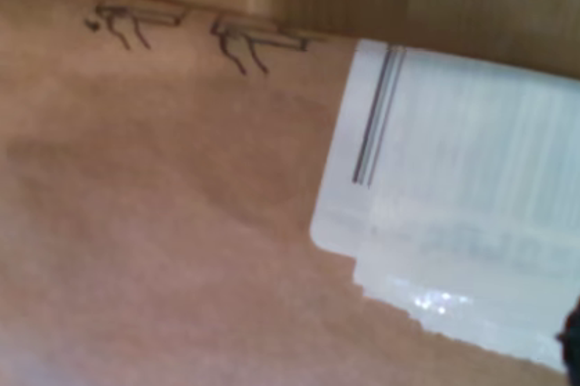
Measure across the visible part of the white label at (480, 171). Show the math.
Physical size ≈ 4.6 cm
Edges: (439, 332), (507, 67)
Apparent size = sqrt((507 - 439)^2 + (332 - 67)^2) = 274 px
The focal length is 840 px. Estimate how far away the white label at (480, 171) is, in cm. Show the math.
Depth = focal length * physical size / apparent size = 840 * 4.6 / 274 = 14.1 cm
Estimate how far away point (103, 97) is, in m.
0.152
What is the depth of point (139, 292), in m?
0.160
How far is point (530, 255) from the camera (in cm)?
13.8
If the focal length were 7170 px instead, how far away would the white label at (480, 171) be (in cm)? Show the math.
Depth = focal length * physical size / apparent size = 7170 * 4.6 / 274 = 120.4 cm
